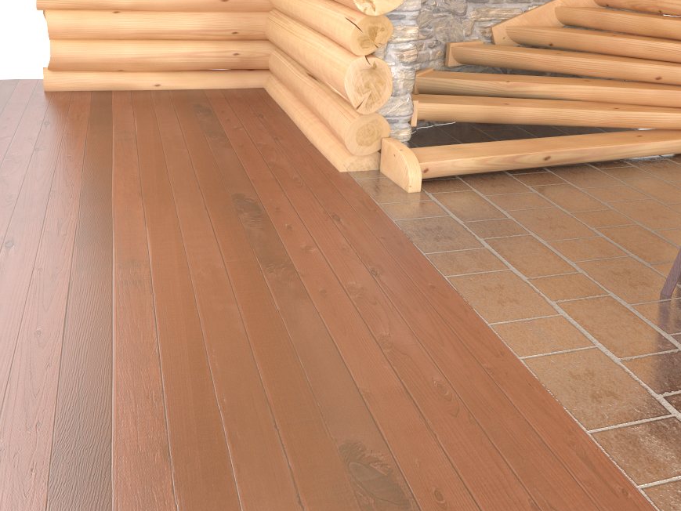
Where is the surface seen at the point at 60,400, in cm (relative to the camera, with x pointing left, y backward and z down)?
(109, -276, 56)

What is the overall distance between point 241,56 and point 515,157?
3762 millimetres

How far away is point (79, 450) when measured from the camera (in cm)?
251

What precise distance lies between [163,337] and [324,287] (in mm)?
886

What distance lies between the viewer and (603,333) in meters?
3.33

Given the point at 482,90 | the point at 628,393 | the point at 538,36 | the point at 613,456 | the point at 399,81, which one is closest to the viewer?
the point at 613,456

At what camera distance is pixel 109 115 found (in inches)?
261

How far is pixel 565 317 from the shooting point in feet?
11.4

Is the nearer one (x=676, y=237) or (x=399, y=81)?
(x=676, y=237)

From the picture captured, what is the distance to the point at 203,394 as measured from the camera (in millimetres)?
2815

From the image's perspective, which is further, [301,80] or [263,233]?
[301,80]

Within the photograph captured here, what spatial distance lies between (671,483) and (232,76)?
21.7 ft

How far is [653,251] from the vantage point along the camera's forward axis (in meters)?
4.22

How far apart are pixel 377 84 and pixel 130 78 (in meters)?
3.60

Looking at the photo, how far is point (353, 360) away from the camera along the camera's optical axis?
10.0ft

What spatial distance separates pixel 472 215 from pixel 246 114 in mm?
3077

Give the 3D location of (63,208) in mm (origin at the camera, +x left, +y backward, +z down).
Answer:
(1773, -4514, -300)

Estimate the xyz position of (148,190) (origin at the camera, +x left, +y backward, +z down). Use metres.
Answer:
(1.33, -4.86, -0.45)

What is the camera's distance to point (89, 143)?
582 cm

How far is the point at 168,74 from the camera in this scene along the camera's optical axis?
7694 mm

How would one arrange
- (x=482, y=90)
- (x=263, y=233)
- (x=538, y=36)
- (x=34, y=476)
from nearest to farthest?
(x=34, y=476), (x=263, y=233), (x=482, y=90), (x=538, y=36)

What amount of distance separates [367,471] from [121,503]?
32.3 inches
